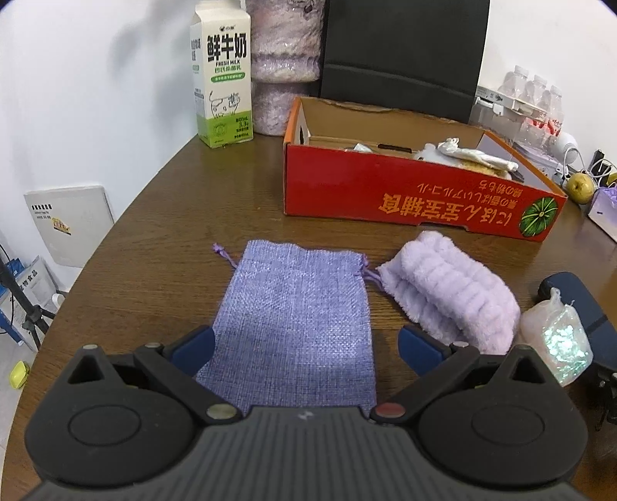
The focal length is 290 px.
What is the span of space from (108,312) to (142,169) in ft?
1.786

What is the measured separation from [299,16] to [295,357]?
41.7cm

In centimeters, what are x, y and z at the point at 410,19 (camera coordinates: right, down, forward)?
(15.3, -34.9, 29.5)

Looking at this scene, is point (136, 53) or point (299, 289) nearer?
point (299, 289)

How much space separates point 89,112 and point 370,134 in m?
0.635

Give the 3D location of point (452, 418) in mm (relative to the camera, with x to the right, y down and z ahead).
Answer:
(33, 37, 52)

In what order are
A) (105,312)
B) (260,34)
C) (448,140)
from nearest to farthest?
1. (105,312)
2. (448,140)
3. (260,34)

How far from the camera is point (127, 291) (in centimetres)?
18.5

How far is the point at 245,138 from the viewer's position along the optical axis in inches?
16.13

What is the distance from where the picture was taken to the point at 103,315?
166 millimetres

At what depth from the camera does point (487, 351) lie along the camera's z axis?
13.2 cm

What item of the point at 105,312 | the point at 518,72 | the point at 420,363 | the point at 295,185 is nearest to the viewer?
the point at 420,363

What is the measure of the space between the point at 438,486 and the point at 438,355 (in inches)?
2.68

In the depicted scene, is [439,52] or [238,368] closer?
[238,368]

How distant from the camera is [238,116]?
0.379 metres

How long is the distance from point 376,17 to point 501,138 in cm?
30.2

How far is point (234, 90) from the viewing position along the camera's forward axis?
34.9 centimetres

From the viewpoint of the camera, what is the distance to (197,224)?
0.817 ft

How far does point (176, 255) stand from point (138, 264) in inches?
1.34

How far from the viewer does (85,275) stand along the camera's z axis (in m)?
0.191

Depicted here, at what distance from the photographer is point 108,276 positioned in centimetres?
19.4

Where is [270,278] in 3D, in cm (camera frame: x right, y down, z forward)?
(-2.5, 1.5, 19.4)

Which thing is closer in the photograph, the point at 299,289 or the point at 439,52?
the point at 299,289
